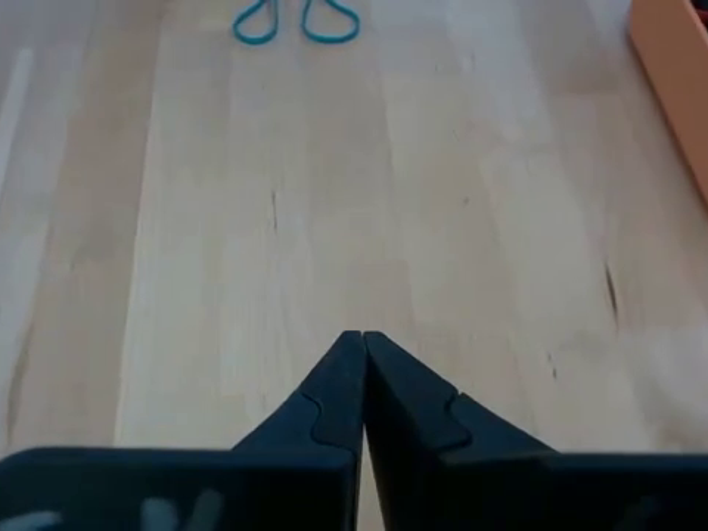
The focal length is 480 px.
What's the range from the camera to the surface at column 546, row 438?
I'd estimate 20.7cm.
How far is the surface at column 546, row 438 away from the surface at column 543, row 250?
Around 9.0cm, point to point.
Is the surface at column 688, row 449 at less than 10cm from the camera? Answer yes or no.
no
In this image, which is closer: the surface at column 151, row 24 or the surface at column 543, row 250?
The surface at column 543, row 250 sits closer.
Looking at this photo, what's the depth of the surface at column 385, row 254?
Estimated at 24.2cm.
